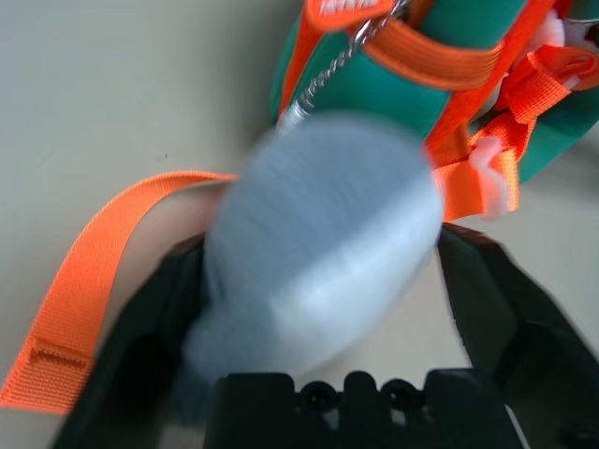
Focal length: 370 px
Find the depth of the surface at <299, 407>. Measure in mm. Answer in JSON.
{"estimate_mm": 63}

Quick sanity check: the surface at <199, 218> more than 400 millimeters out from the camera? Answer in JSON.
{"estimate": false}

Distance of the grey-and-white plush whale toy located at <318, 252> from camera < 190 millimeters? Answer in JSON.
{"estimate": true}

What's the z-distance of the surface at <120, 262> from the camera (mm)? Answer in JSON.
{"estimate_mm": 159}

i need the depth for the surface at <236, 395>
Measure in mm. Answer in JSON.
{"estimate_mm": 66}

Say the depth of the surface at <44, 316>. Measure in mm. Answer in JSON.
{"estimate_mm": 127}

